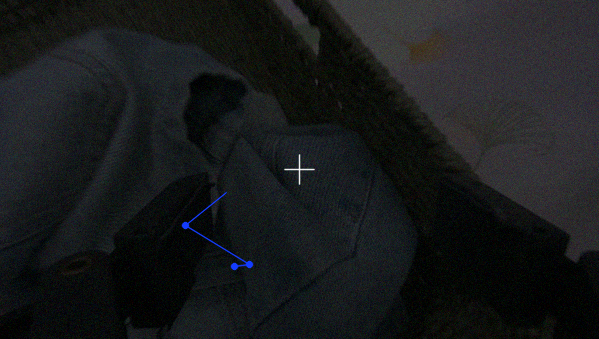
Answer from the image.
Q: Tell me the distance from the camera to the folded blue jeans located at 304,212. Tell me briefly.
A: 134 millimeters or so.
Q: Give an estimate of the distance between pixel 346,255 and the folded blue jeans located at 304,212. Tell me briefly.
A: roughly 25 millimeters
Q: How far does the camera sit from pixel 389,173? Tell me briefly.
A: Approximately 158 millimeters.
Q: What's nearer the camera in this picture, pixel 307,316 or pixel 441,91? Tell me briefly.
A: pixel 307,316
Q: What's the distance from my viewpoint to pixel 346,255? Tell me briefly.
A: About 125 millimeters.
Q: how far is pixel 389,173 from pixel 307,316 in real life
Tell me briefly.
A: Approximately 81 millimeters.
